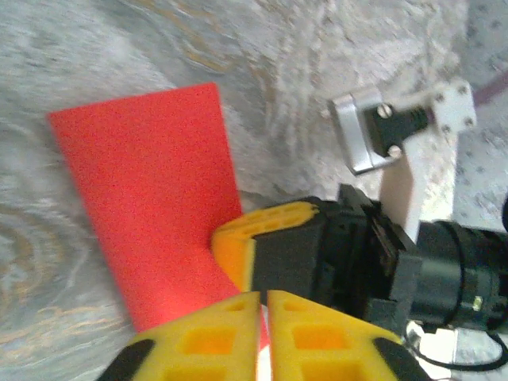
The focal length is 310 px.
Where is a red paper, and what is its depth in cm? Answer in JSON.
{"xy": [148, 159], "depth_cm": 15.4}
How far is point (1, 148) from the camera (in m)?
0.119
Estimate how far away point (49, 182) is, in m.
0.131
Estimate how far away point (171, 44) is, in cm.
15.8
